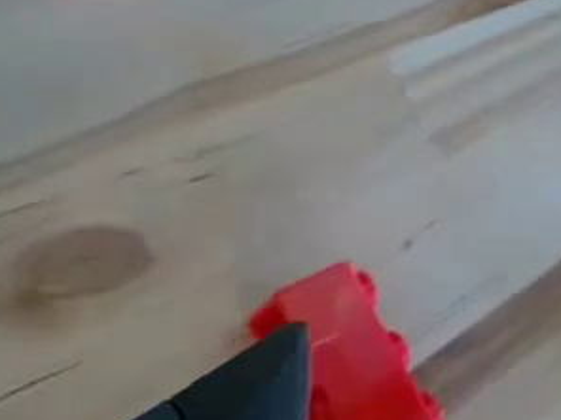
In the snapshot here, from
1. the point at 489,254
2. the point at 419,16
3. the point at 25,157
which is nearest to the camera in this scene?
the point at 25,157

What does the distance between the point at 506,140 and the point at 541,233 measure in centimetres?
3.4

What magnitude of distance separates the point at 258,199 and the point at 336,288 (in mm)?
45

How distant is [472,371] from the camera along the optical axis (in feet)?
0.556

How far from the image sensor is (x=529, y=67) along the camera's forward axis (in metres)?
0.214

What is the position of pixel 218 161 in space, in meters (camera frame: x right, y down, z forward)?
(-0.015, -0.013, 0.172)

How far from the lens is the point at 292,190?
175 millimetres

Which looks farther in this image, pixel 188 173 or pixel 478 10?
pixel 478 10

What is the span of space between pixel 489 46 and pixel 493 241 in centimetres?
7.3

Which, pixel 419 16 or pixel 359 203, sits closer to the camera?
pixel 359 203

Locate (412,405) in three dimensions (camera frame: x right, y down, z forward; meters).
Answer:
(0.029, 0.043, 0.130)

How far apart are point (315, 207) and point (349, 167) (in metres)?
0.017

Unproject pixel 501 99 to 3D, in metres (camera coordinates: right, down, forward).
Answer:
(0.077, -0.039, 0.205)

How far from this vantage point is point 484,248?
184mm

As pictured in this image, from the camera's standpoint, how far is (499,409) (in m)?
0.168

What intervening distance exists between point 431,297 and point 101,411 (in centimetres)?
9.0

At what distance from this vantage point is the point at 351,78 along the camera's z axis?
0.192 m

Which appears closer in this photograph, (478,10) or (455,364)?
(455,364)

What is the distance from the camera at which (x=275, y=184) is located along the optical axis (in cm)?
17.4

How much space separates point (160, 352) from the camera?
15.2 cm

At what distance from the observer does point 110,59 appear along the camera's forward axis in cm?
17.4

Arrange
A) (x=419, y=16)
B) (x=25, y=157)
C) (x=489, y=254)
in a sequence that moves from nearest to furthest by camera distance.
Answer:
(x=25, y=157)
(x=489, y=254)
(x=419, y=16)

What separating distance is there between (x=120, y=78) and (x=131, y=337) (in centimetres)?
6.8
